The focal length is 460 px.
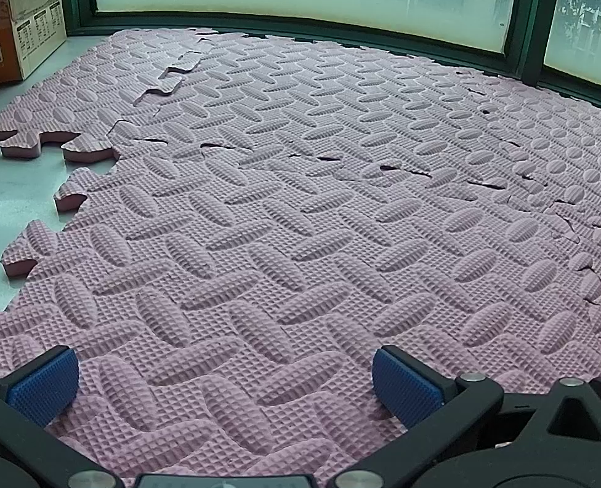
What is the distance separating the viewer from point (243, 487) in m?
0.06

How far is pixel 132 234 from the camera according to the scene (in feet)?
0.69

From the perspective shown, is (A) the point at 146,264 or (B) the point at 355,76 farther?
(B) the point at 355,76

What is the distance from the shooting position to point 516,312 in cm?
19.6

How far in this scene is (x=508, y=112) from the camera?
1.317 feet

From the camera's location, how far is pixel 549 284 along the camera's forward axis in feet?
0.70

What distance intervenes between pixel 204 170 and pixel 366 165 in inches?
3.96

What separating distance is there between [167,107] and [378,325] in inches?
9.39

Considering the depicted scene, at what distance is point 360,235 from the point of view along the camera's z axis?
0.23 meters

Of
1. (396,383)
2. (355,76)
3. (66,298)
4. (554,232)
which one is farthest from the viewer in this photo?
(355,76)

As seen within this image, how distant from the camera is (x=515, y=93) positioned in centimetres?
45.2

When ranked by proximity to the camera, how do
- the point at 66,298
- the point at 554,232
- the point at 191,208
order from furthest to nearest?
the point at 554,232
the point at 191,208
the point at 66,298

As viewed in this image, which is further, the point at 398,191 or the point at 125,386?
the point at 398,191

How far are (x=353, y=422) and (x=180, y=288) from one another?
0.296ft

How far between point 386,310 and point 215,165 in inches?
5.38

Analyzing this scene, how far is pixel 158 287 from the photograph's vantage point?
18.5 centimetres

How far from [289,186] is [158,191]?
0.240ft

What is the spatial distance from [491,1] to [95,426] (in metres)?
0.61

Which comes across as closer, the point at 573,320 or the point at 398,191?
the point at 573,320

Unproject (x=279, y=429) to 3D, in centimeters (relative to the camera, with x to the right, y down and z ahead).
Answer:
(-0.6, 6.1, 14.3)

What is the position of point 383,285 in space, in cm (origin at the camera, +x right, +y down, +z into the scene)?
(3.7, 1.8, 20.2)

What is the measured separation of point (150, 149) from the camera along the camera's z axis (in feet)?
0.90

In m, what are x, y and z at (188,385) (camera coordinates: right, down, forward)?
(-0.038, 0.050, 0.151)
